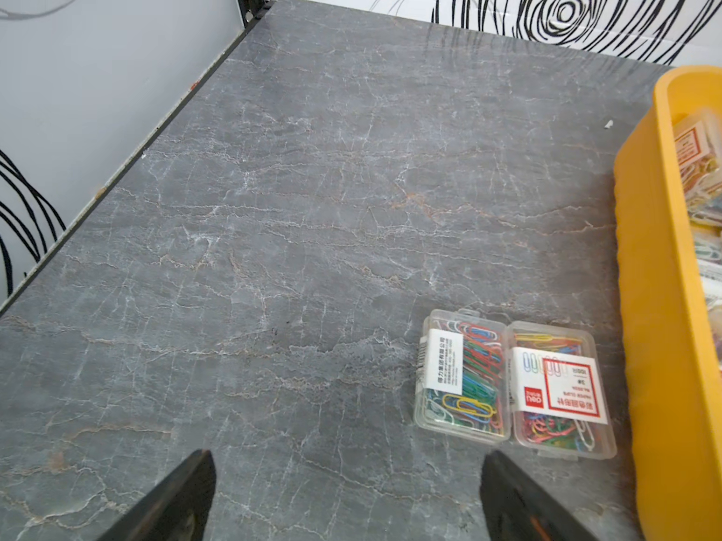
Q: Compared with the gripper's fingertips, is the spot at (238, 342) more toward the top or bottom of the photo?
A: Top
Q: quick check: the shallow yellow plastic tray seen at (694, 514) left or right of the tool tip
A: Right
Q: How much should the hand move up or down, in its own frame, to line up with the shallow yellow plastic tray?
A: Down 5 cm
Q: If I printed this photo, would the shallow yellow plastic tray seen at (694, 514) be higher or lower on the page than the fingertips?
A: Lower
